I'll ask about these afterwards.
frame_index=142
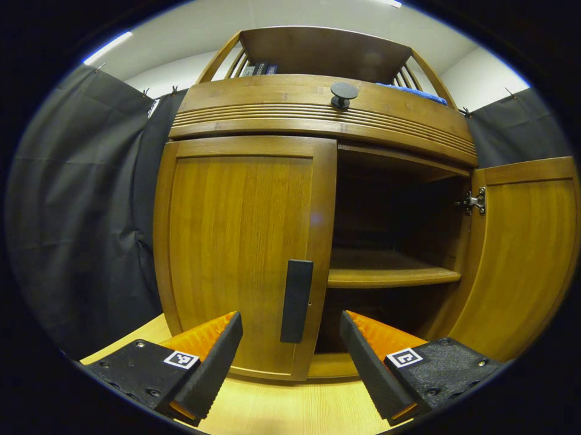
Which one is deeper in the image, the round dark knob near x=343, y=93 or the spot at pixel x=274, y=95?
the spot at pixel x=274, y=95
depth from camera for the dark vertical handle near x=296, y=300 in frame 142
214 millimeters
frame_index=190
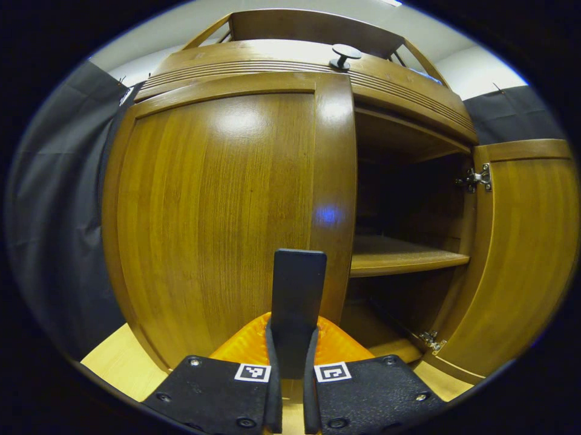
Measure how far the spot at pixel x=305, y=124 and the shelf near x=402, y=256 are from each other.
241 millimeters
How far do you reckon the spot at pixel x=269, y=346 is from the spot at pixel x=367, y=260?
194 millimeters
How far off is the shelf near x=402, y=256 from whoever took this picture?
249 millimeters
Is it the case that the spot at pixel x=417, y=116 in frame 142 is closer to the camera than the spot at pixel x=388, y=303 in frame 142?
yep
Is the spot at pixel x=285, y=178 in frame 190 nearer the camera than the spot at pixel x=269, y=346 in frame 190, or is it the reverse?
the spot at pixel x=269, y=346 in frame 190
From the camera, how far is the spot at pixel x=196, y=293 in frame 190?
158 millimeters
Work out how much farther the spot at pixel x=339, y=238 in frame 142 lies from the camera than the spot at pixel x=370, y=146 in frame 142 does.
300 millimeters
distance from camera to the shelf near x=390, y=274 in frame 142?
269 millimeters
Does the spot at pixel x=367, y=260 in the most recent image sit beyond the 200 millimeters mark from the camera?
yep
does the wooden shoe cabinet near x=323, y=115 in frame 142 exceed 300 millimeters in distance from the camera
nope
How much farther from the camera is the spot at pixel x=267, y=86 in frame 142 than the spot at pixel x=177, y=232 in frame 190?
89 millimeters
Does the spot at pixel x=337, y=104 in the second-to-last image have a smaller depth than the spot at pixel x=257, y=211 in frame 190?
nope
